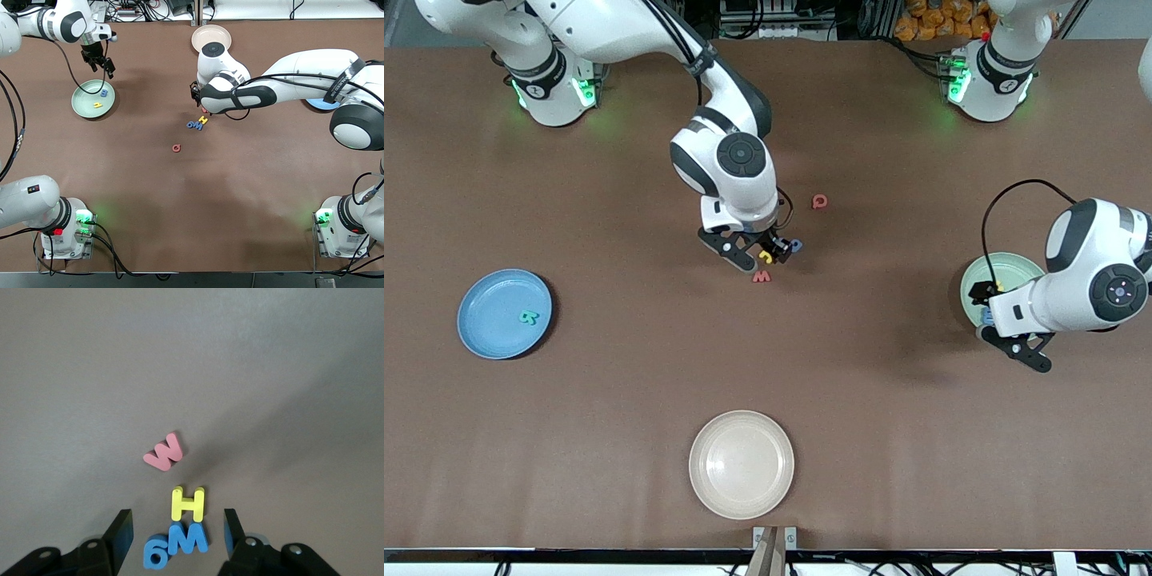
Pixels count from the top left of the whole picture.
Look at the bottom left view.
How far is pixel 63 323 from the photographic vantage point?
198 mm

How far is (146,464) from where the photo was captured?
217mm

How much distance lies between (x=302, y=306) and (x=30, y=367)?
241 mm

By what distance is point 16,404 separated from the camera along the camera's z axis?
0.689 feet

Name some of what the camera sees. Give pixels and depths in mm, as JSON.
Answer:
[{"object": "blue g-shaped letter", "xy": [156, 552], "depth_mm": 224}]

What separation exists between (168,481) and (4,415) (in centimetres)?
16.4

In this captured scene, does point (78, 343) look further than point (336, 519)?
No

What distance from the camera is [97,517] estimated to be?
0.227 m

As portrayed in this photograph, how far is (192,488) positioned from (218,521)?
4.2 cm

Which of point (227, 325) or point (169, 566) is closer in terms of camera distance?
point (227, 325)

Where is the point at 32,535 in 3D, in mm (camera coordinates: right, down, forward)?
(-162, 103, 232)

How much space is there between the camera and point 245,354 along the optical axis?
19.9 centimetres

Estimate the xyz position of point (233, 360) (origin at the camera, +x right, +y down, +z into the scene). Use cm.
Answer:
(3.5, -6.3, 20.0)

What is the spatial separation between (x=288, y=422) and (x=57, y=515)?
0.239m

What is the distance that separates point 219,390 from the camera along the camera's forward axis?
20.5cm

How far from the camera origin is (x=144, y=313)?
0.642 ft

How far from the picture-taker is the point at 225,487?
0.220m
